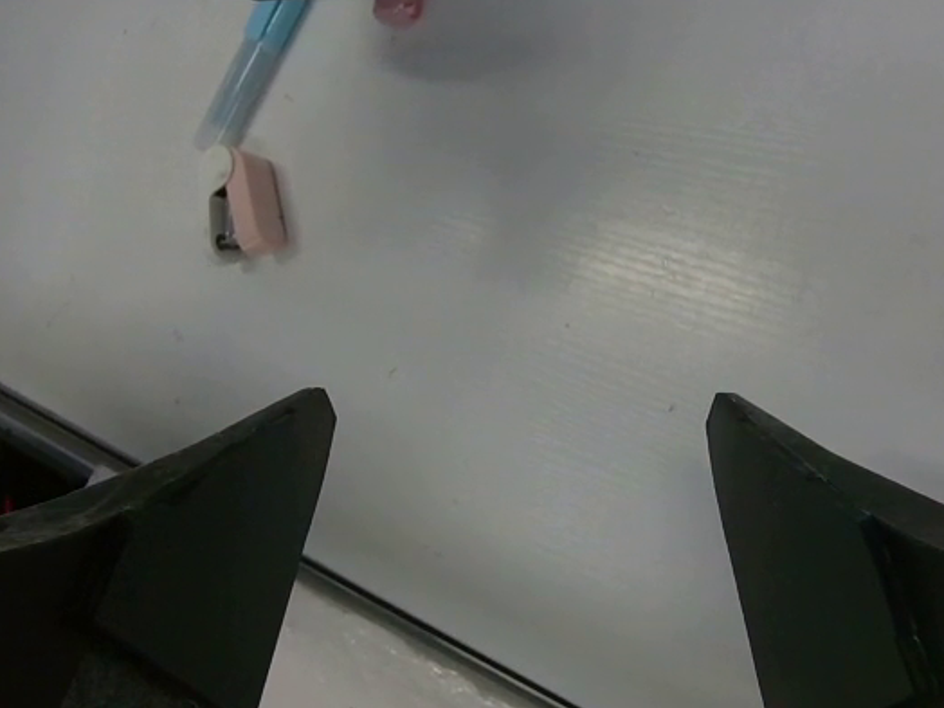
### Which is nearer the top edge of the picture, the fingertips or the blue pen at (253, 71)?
the blue pen at (253, 71)

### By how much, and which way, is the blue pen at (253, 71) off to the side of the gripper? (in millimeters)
166 millimeters to the left

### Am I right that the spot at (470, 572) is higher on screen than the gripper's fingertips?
no

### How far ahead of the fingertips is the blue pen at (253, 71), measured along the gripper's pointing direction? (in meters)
0.291 meters

